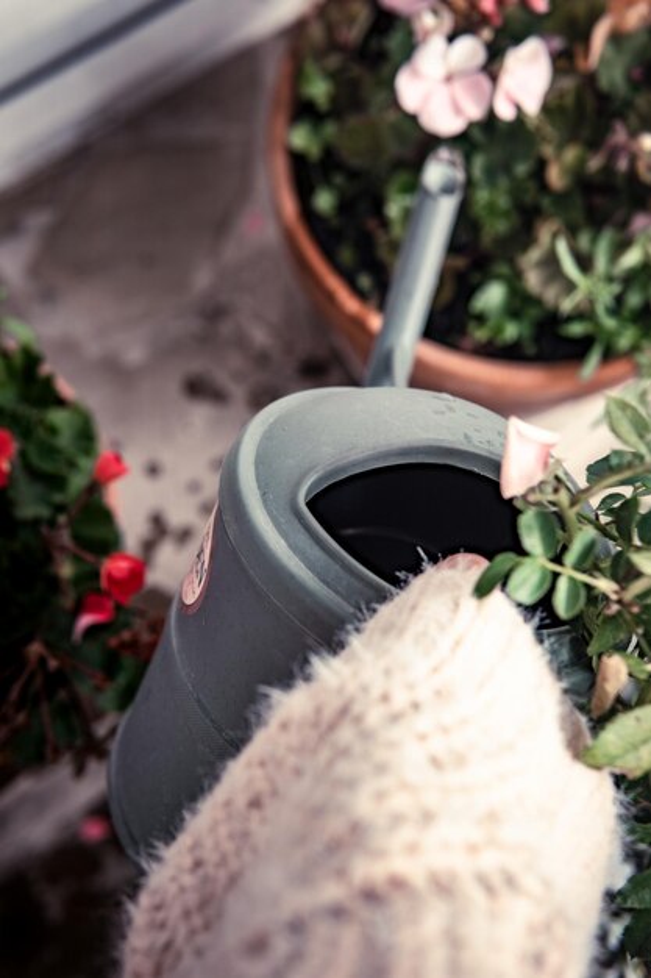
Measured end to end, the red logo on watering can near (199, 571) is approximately 6.3 cm.
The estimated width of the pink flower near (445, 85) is 7.5 cm.
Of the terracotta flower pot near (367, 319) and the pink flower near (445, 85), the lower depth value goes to the pink flower.
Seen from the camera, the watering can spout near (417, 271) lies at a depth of 118.6 cm.
